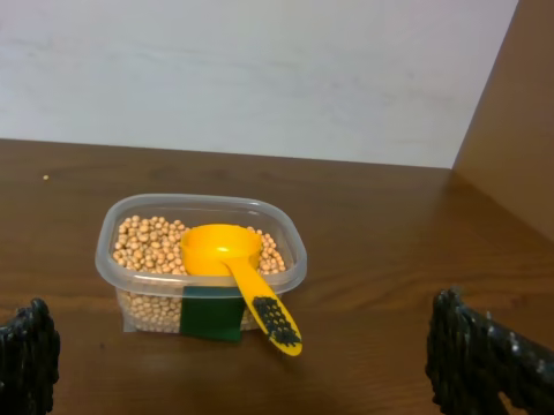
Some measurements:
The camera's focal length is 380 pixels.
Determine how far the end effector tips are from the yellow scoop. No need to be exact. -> 0.21 metres.
